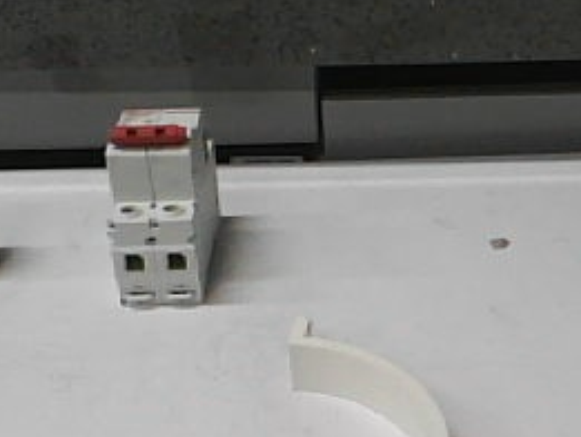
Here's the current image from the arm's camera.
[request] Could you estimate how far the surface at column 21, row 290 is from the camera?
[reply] 48.3 cm
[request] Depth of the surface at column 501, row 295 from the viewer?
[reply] 45.3 cm
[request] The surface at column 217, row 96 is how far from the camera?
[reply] 56.8 cm
